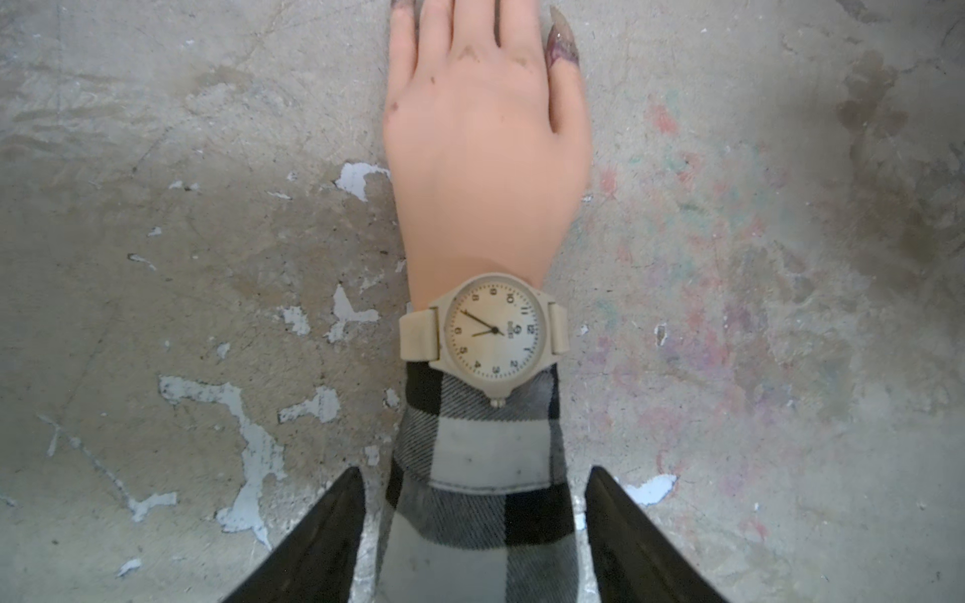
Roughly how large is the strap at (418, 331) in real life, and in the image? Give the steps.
Actual size ≈ 1.4 cm
Endpoints: (418, 311), (419, 361)
Size in pixels = √((419 - 418)² + (361 - 311)²) = 50 px
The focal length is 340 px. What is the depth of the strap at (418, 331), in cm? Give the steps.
Distance = focal length × actual size / size in pixels = 340 × 1.4 / 50 = 9.5 cm
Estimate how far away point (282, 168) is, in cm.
15.0
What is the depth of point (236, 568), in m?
0.127
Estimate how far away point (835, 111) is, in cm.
19.5
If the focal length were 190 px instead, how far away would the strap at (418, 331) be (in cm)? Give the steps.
Distance = focal length × actual size / size in pixels = 190 × 1.4 / 50 = 5.3 cm
